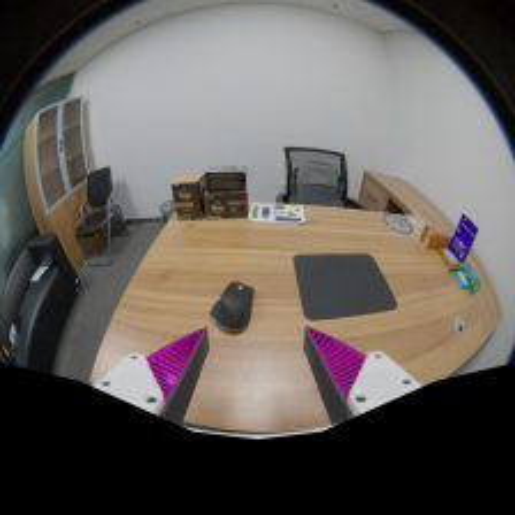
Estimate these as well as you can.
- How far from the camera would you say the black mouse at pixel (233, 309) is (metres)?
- 0.364m
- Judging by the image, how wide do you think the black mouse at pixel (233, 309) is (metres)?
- 0.061m
